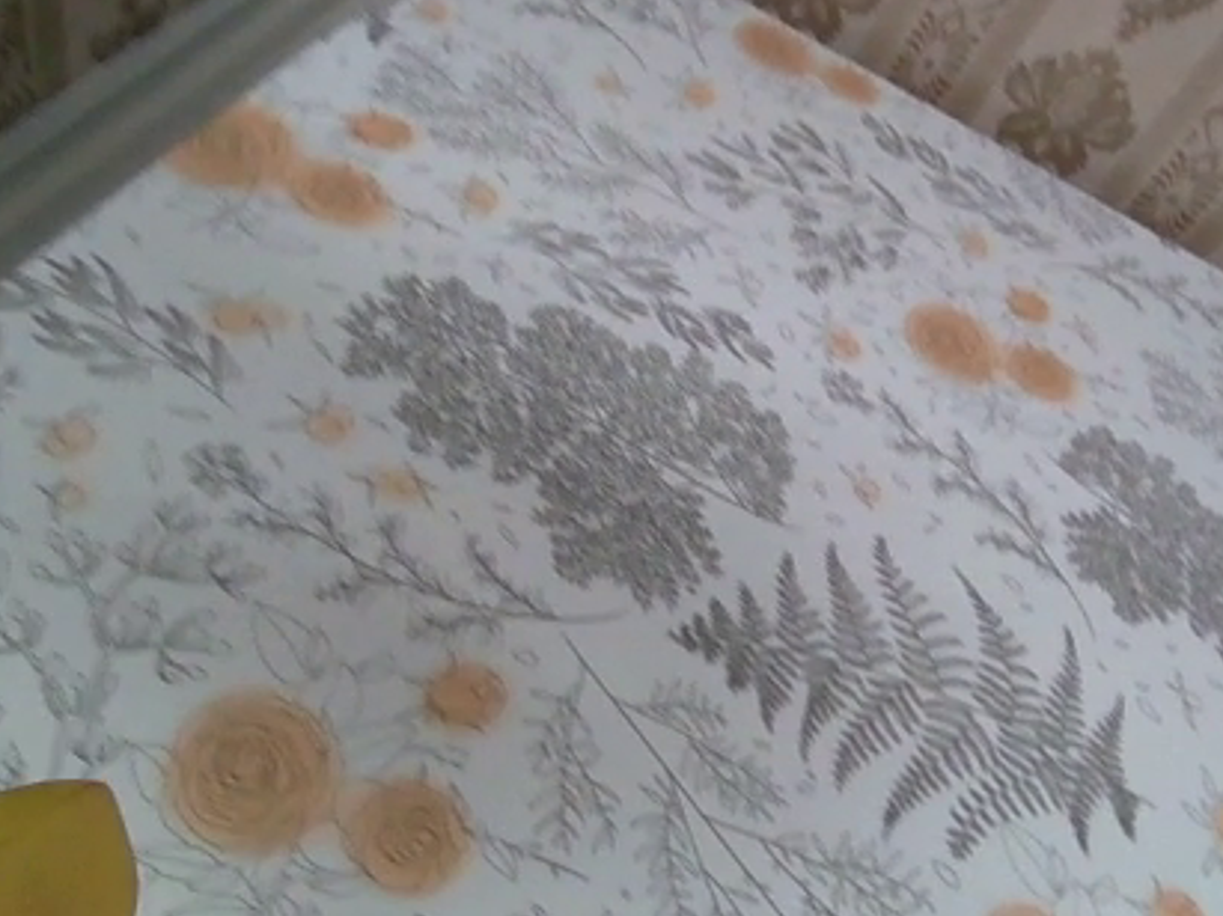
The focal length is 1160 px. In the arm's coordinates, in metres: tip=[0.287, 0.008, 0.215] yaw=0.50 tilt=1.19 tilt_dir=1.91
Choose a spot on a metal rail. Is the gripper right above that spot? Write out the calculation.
Metal rail: at (49, 162)
Spot straight below the gripper: below the picture
Gap right in the picture ~ -0.145 m
Gap up in the picture ~ 0.274 m
Picture right, in the arm's axes = (cos(yaw), sin(yaw)) = (cos(0.50), sin(0.50)) = (0.878, 0.479)
Picture up, in the arm's axes = (-sin(yaw), cos(yaw)) = (-0.479, 0.878)
Move = gap right * picture right + gap up * picture up = -0.145 * (0.878, 0.479) + 0.274 * (-0.479, 0.878) = (-0.259, 0.171) m
Goal = tip + move = (0.287, 0.008) + (-0.259, 0.171) = (0.028, 0.179) m
Distance to move = sqrt((-0.259)**2 + 0.171**2) = 0.310 m
Lined up (within 0.02 m)? 0.310 >= 0.02, so no
